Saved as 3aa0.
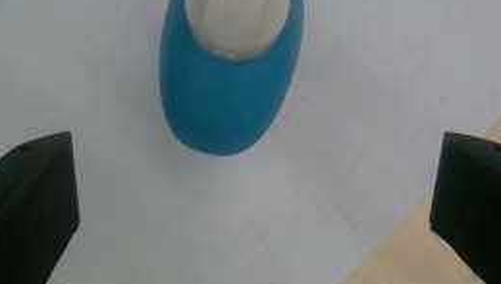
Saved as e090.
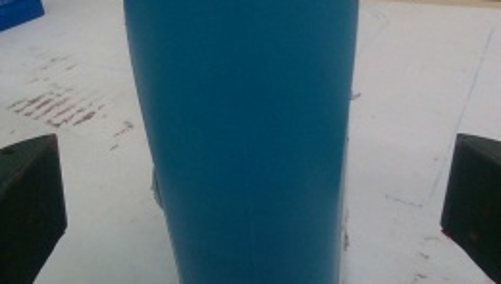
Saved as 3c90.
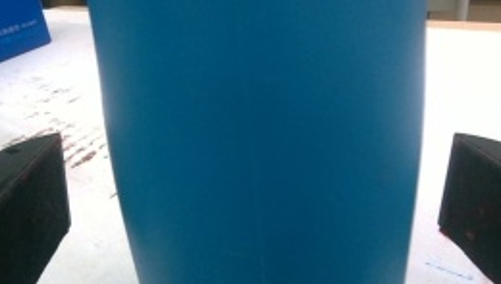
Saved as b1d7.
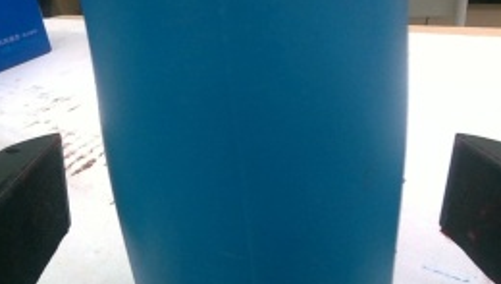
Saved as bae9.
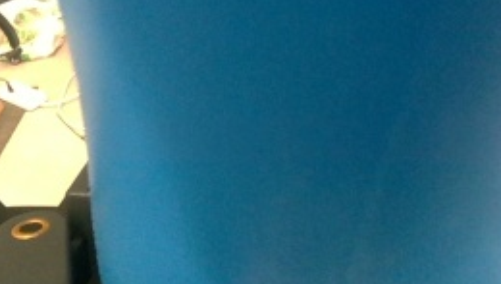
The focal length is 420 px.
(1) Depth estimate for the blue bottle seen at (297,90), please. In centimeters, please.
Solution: ~4.6 centimetres.
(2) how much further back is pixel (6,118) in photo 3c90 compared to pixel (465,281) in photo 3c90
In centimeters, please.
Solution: ~15.8 centimetres.
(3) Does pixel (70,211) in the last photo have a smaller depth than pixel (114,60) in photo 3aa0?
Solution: Yes.
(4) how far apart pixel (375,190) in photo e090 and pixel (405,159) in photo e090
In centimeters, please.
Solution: ~3.3 centimetres.
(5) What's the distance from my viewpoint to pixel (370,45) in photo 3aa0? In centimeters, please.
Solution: ~33.1 centimetres.
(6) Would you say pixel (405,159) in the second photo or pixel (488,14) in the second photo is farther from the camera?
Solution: Pixel (488,14) in the second photo.
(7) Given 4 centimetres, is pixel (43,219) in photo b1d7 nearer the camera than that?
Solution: No.
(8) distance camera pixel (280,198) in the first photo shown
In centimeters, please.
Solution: ~33.6 centimetres.
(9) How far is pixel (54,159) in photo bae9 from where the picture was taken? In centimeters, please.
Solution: ~134.1 centimetres.
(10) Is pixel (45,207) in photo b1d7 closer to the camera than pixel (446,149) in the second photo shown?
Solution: Yes.
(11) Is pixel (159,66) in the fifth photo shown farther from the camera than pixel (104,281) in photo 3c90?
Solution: No.
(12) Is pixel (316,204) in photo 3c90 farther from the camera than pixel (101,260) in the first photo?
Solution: No.
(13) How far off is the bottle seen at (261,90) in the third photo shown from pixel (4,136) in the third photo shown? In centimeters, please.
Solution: ~31.1 centimetres.
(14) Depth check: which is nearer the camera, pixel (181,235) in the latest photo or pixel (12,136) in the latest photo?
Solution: Pixel (181,235) in the latest photo.
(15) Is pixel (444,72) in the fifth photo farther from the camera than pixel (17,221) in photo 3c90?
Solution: No.
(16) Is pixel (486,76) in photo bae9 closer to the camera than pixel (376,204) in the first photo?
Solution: Yes.
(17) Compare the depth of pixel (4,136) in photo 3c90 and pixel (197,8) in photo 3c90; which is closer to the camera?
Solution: Pixel (197,8) in photo 3c90.
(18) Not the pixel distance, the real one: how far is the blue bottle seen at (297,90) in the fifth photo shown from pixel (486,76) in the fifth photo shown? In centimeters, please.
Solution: ~2.0 centimetres.
